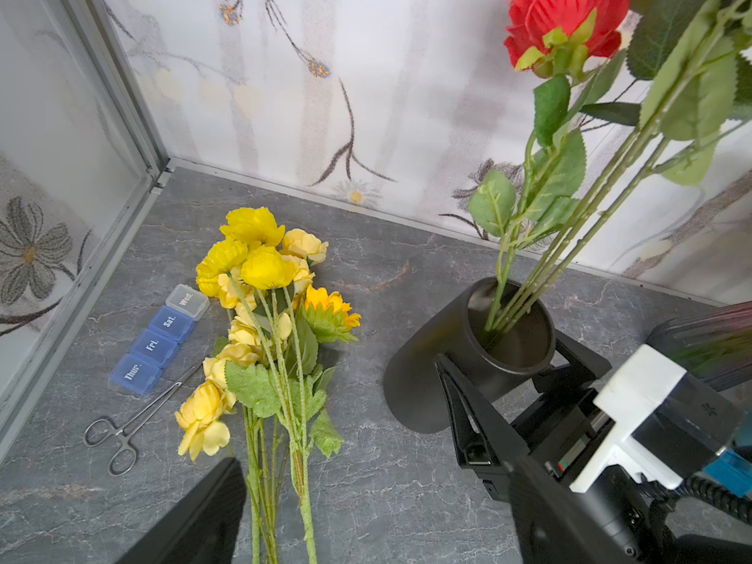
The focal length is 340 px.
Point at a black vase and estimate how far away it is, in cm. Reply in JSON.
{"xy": [503, 367], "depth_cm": 21.7}
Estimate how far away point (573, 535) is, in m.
0.066
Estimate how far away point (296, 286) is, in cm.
37.4
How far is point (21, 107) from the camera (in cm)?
33.1
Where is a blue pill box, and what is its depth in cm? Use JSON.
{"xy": [137, 373], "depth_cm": 34.4}
